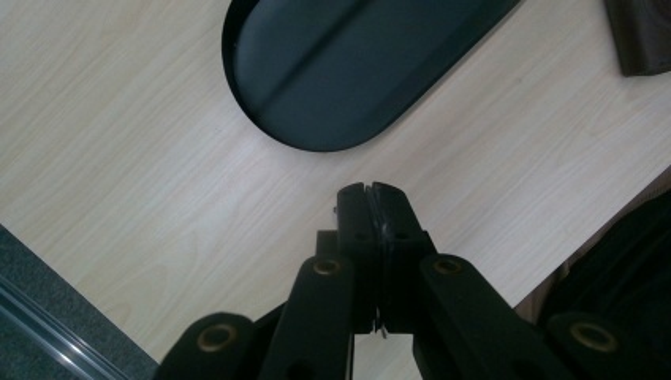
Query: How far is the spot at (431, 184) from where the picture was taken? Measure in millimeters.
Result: 300
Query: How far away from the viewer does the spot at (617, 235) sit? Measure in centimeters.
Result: 35.3
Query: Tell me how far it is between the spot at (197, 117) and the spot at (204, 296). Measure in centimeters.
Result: 15.7
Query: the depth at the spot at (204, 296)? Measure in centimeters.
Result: 30.5
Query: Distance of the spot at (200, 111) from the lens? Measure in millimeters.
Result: 287
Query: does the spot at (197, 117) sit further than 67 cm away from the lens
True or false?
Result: false
